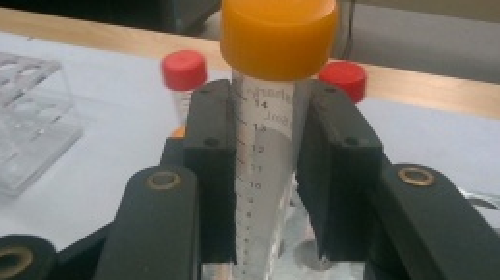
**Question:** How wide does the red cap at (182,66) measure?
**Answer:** 0.8 inches

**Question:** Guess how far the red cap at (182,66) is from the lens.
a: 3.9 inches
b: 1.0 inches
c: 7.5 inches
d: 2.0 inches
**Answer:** c

